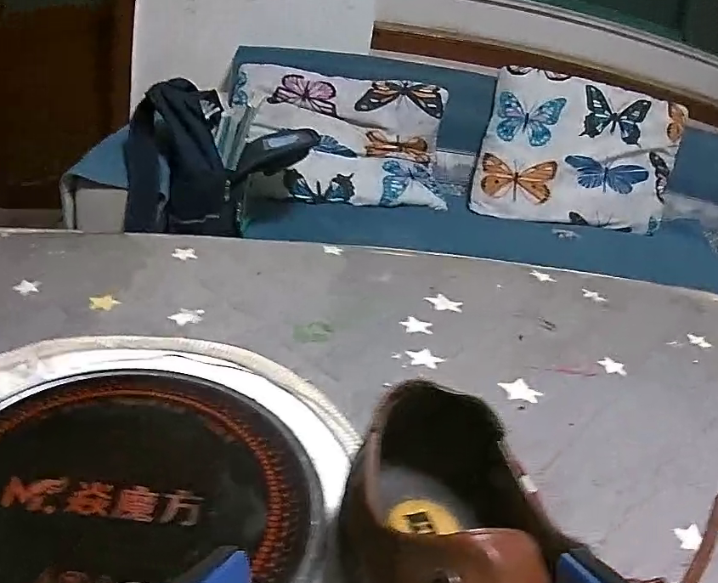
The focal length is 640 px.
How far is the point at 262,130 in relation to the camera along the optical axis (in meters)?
1.698

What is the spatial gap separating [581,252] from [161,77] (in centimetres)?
143.6

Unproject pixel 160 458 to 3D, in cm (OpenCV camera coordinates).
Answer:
(-11.3, 9.0, 33.4)

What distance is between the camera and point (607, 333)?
51.8 cm

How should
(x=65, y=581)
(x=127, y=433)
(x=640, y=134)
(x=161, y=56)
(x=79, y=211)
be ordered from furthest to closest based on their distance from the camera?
(x=161, y=56) → (x=640, y=134) → (x=79, y=211) → (x=127, y=433) → (x=65, y=581)

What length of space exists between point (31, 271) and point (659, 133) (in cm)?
179.5

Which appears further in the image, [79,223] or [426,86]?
[426,86]

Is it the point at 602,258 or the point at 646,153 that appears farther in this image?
the point at 646,153

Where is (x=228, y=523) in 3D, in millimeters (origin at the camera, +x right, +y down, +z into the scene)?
(-67, 114, 297)

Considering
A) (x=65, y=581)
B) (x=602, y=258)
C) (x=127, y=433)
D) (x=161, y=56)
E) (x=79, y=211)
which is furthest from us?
(x=161, y=56)

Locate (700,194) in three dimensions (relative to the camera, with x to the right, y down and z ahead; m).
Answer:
(1.137, -0.373, 1.907)

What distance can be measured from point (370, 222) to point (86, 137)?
4.488ft

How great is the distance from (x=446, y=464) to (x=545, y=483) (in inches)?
3.79

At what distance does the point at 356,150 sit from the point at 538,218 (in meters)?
0.540

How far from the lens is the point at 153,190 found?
1.255m

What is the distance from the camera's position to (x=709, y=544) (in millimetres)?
302

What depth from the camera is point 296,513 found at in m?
0.309

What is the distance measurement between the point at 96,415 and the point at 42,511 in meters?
0.082

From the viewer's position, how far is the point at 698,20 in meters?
2.384

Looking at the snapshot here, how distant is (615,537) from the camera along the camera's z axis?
0.998ft

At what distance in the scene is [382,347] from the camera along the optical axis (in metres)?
0.452

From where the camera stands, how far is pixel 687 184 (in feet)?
6.221

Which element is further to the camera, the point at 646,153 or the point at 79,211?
the point at 646,153
